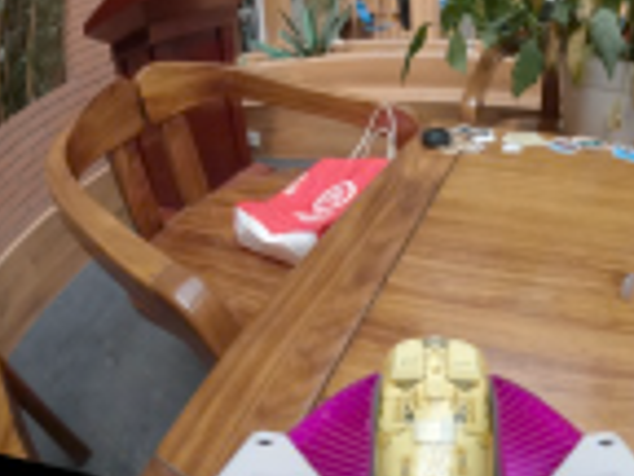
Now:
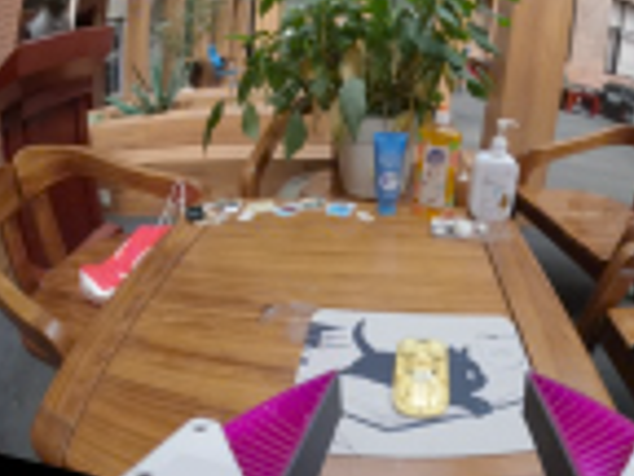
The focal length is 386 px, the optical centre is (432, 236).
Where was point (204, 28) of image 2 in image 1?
out of view
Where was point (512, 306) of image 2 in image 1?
out of view
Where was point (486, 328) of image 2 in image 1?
out of view
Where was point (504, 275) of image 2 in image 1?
out of view
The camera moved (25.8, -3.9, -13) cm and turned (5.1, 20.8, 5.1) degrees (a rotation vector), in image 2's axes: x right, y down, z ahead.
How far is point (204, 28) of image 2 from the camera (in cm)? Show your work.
In image 1: out of view, so can't triangulate
Depth by eye: about 488.8 cm
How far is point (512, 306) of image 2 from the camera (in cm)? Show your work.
In image 1: out of view, so can't triangulate
Depth by eye: about 51.2 cm
